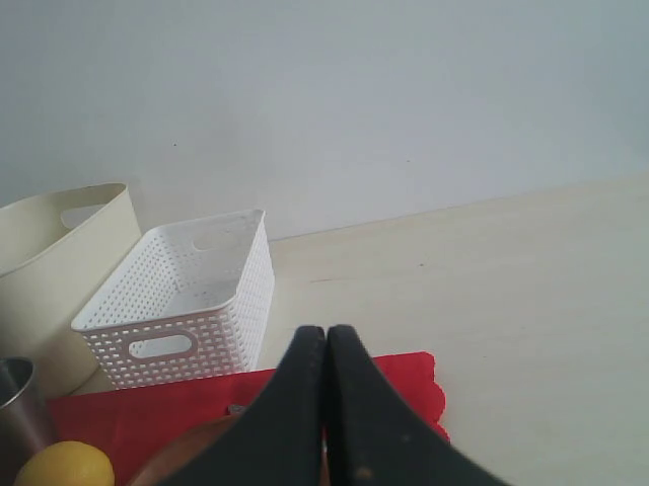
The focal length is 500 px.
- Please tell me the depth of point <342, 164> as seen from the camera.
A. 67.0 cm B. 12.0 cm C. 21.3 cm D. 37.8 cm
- A
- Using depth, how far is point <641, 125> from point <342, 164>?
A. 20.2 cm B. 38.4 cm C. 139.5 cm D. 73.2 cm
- B
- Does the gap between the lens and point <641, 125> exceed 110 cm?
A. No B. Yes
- A
